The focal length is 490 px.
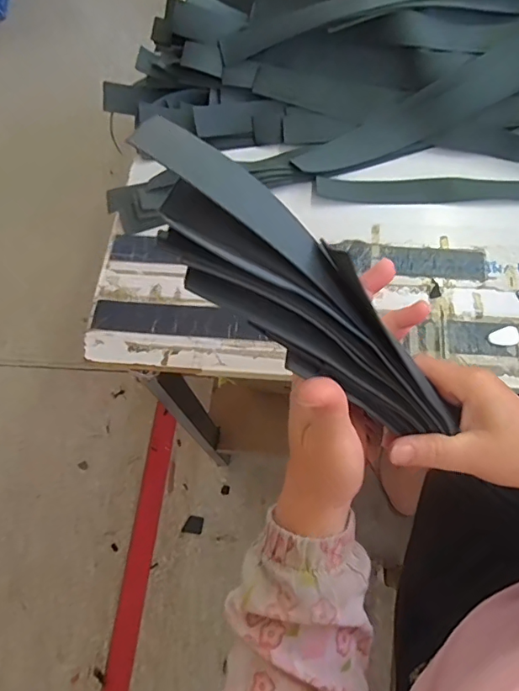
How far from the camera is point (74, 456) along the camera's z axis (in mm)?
1268

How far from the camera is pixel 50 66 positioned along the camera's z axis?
1999 mm

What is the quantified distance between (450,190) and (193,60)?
37.4 cm

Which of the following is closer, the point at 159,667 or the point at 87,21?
the point at 159,667

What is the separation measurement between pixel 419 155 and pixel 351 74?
136 millimetres

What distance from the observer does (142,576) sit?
3.725 ft

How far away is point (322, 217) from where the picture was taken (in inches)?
23.74

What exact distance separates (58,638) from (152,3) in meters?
2.33

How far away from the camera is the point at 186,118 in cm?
66.2

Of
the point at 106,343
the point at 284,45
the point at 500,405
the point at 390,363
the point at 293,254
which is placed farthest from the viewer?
the point at 284,45

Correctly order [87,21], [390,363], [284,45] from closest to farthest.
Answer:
[390,363] < [284,45] < [87,21]

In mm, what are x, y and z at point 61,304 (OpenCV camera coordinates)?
(-544, -115, 1409)

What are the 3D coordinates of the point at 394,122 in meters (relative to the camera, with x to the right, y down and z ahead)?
(0.177, -0.291, 0.622)

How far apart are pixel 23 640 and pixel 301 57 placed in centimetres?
123.5

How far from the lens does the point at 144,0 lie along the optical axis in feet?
6.97

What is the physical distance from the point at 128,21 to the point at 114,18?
5.4 cm

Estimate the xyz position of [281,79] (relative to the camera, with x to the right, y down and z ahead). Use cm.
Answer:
(3.0, -34.9, 63.7)

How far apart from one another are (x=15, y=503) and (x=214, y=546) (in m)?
0.49

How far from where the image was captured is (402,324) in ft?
1.02

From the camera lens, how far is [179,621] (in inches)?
43.34

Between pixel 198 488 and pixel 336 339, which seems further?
pixel 198 488

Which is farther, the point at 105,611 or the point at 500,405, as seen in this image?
the point at 105,611

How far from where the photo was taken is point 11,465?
1264 mm
